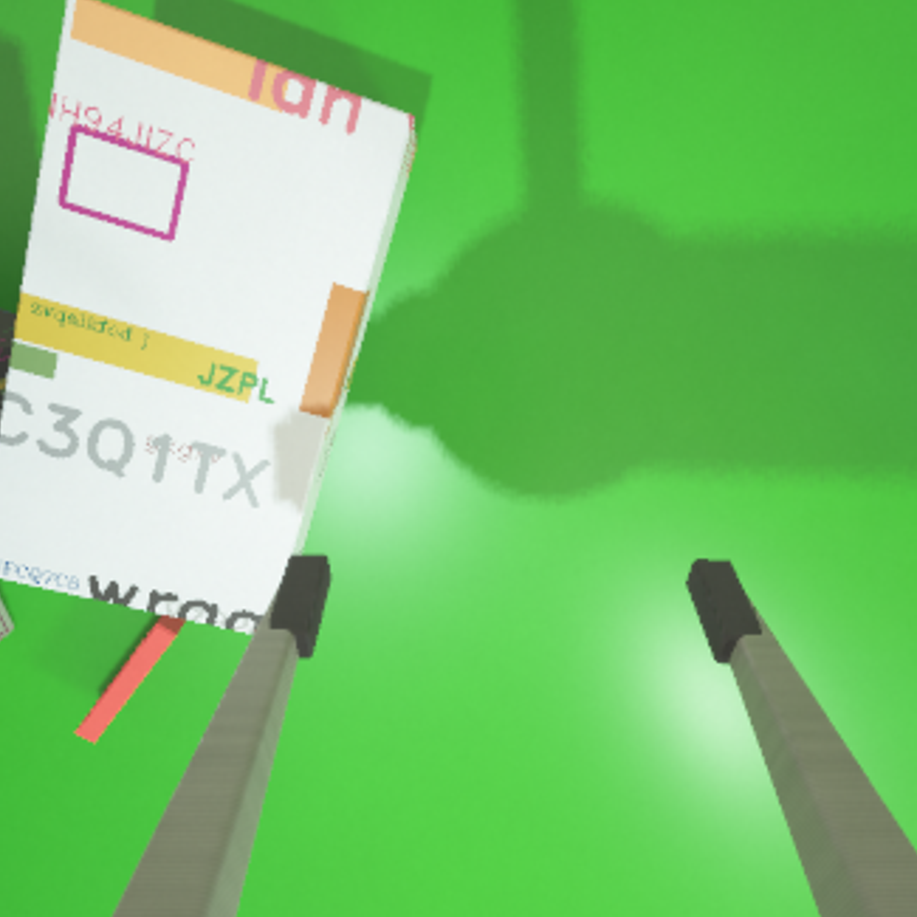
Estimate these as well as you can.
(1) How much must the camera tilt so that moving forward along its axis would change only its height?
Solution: 19°
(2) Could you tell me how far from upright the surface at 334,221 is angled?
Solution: 90°
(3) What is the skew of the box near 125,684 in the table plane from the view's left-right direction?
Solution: 52°
